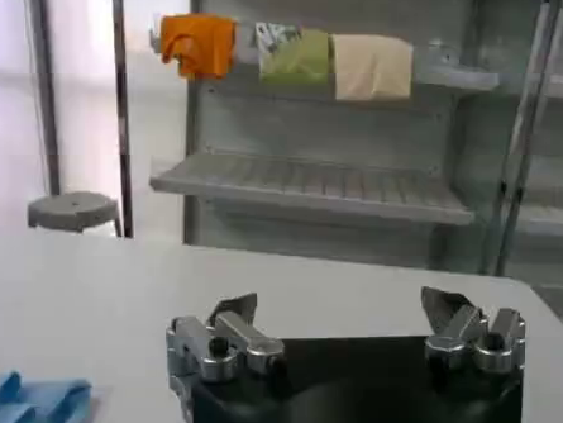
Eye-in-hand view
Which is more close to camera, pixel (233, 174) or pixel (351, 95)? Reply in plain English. Going with pixel (351, 95).
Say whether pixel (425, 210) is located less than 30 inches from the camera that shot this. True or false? False.
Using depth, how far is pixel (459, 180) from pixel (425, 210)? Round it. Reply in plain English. Estimated: 14 inches.
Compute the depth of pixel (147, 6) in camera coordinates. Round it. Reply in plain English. The depth is 65 inches.
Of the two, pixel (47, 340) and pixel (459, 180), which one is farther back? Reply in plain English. Looks like pixel (459, 180).
